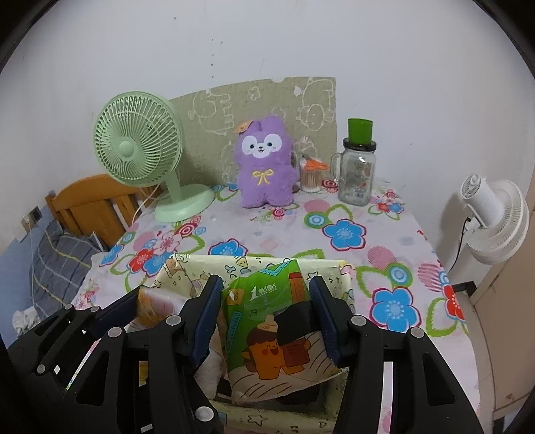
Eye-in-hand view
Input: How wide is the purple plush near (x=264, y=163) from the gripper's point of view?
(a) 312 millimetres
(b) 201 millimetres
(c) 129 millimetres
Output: c
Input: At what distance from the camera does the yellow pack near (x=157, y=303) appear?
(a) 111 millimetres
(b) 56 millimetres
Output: a
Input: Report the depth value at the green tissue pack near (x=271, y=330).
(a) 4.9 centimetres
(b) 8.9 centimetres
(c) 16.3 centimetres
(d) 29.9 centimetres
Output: b
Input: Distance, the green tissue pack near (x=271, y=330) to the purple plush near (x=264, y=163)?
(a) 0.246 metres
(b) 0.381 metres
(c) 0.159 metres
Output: b
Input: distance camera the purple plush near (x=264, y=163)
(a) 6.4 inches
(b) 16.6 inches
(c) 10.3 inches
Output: b
